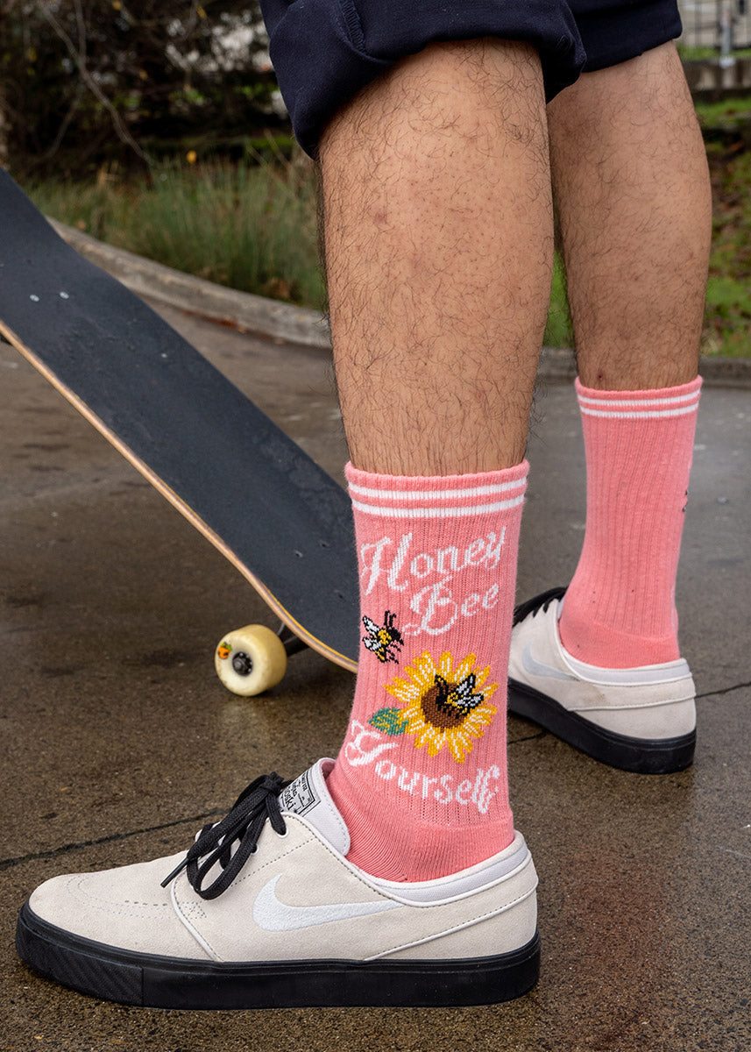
Query: What gripper opening do I need for the pink crew sock at (431, 671)?
Result: The width of the pink crew sock at (431, 671) is 8.1 centimeters.
Query: What is the real-world size of the white suede sneaker at (285, 920) at its longest?
Result: A ruler laid along the white suede sneaker at (285, 920) would read about 29.8 centimeters.
Query: Looking at this picture, how long is the sock cuff at (435, 493)?
Result: In the real world, the longest dimension of the sock cuff at (435, 493) is about 9.7 centimeters.
